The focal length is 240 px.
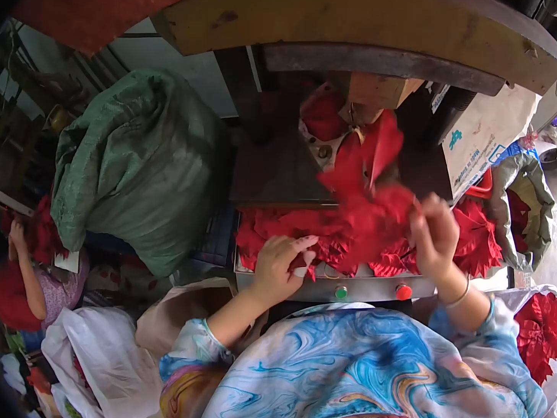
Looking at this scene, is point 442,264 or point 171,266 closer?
point 442,264

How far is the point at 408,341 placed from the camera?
0.238 metres

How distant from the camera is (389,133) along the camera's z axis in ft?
0.867

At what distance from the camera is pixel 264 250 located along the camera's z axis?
37.7cm

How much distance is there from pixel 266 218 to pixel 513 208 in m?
0.881

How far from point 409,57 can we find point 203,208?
0.546 meters

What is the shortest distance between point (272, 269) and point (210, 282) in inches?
13.30

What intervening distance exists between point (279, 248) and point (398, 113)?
361 millimetres

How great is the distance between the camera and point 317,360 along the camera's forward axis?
25.8 centimetres

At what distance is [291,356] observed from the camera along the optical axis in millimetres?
267

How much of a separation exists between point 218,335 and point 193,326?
1.89 inches

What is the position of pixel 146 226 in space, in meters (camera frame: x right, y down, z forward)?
(-0.293, 0.039, 0.456)

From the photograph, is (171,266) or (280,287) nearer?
(280,287)

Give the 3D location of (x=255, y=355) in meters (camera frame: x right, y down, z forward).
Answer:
(-0.039, 0.199, 0.275)

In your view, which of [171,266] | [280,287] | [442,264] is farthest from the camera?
[171,266]

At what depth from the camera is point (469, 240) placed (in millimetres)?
421

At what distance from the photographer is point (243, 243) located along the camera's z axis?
53.3cm

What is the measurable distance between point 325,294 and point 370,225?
31.4 centimetres

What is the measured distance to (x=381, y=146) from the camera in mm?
267

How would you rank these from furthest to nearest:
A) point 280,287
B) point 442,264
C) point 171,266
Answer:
point 171,266
point 280,287
point 442,264

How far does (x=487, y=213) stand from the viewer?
1.609 feet

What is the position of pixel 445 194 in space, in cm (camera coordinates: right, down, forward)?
(35.4, -3.0, 40.7)
